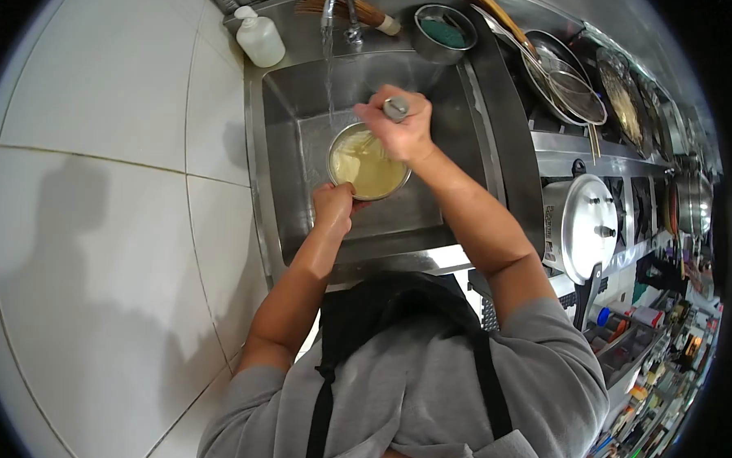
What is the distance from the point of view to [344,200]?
1.356 ft

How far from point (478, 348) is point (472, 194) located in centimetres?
18.8

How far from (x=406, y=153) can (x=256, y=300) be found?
398 mm

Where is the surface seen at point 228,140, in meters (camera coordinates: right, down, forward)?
(-0.280, -0.187, 0.441)

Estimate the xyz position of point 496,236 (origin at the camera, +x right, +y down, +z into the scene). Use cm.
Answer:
(17.3, 0.8, 30.0)

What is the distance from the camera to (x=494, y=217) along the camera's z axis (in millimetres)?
300

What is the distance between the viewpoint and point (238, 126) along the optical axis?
0.479 meters

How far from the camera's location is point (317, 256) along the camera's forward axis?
39.6 centimetres

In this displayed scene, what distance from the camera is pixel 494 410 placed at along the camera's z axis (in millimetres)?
145

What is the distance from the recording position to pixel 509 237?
29.9cm

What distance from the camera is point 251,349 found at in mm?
317

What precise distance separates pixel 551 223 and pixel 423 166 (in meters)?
0.396

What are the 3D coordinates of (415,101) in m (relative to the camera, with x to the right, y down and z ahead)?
(0.054, -0.134, 0.237)

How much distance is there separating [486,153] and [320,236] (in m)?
0.440

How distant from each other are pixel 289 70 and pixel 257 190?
61.3cm

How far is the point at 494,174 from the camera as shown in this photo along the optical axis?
543 mm

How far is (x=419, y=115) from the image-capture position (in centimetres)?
24.9

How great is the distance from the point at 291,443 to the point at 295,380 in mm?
75
